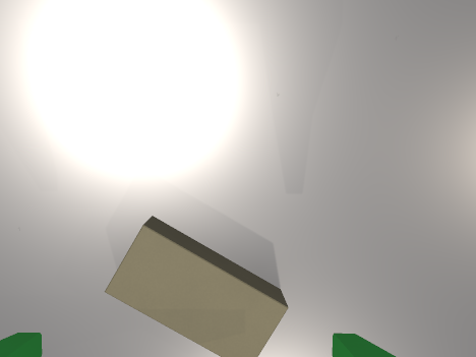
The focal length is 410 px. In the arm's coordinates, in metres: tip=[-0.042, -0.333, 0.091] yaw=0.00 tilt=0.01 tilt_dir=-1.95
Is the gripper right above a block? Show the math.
Block: pixel (198, 293)
Where the gripper would land: (193, 311)
Offset right in the image ≈ 0.002 m
Offset up in the image ≈ 0.008 m
Image right, in the arm's axes = (cos(yaw), sin(yaw)) = (cos(0.00), sin(0.00)) = (1.000, 0.000)
Image up, in the arm's axes = (-sin(yaw), cos(yaw)) = (0.000, 1.000)
Move = offset right × image right + offset up × image up = 0.002 × (1.000, 0.000) + 0.008 × (0.000, 1.000) = (0.002, 0.008) m
Goal = tip + move = (-0.042, -0.333) + (0.002, 0.008) = (-0.040, -0.325) m
Distance to move = √(0.002² + 0.008²) = 0.008 m
Lined up (within 0.02 m)? 0.008 < 0.02, so yes
